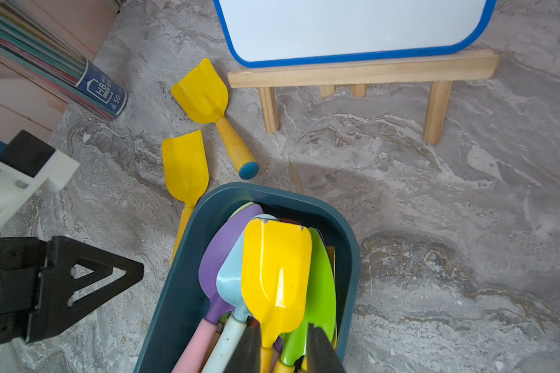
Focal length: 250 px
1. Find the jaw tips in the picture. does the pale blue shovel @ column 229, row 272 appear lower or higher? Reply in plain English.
In the picture, the pale blue shovel @ column 229, row 272 appears higher than the jaw tips.
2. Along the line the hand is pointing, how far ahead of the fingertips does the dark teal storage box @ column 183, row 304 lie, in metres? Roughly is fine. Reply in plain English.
Projected onto the approach axis, the distance from the fingertips to the dark teal storage box @ column 183, row 304 comes to 0.11 m.
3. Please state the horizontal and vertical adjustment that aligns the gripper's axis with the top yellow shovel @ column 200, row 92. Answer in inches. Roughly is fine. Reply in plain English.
The in-plane displacement from the gripper axis to the top yellow shovel @ column 200, row 92 amounts to 5 in left and 2 in up.
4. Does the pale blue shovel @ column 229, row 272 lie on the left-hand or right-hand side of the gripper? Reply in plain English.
For alignment with the pale blue shovel @ column 229, row 272, the direction of travel is left.
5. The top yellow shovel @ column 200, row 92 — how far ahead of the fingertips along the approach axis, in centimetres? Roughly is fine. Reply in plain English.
Counting only the direction the gripper points, the top yellow shovel @ column 200, row 92 is ahead of the jaw tips by 34 cm.
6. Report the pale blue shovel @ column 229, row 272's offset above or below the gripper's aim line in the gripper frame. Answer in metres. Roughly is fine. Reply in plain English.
The TCP, moving up or down in the gripper's frame to center on the pale blue shovel @ column 229, row 272, needs to go 0.08 m down.
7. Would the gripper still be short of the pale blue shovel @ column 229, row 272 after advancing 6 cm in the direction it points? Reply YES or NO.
YES.
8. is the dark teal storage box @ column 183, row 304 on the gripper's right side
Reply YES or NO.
NO.
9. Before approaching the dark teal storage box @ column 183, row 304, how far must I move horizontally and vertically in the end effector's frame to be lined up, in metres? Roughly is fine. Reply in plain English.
The in-plane displacement from the gripper axis to the dark teal storage box @ column 183, row 304 amounts to 0.10 m left and 0.11 m down.
